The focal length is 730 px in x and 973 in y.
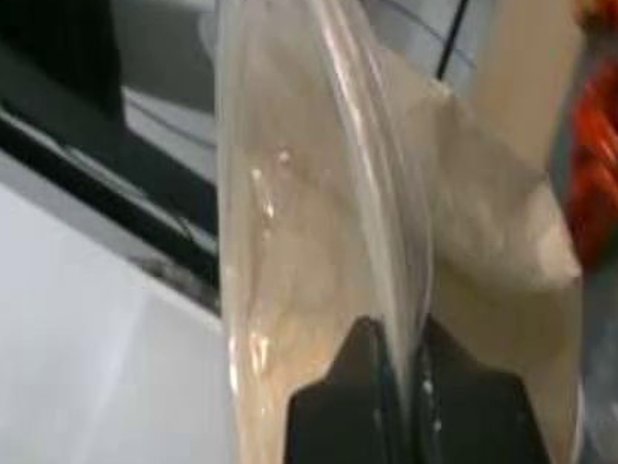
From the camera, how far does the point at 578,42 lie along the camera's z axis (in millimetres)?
555

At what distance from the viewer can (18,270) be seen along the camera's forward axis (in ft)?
2.22

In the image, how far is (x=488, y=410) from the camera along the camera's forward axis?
0.12 metres

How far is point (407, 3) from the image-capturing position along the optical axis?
300.8cm

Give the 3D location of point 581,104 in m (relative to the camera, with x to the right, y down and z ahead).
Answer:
(0.158, -0.055, 0.424)

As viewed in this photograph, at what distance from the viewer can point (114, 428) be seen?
633mm

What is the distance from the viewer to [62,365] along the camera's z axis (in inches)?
26.74

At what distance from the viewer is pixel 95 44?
0.86 m

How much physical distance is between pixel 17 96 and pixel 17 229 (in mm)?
178

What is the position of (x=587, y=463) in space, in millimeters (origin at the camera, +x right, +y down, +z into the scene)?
(138, 86, 352)

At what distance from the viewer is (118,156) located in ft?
2.74

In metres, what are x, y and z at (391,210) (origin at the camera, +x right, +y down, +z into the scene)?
(0.015, -0.003, 0.134)

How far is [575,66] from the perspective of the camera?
0.54 meters
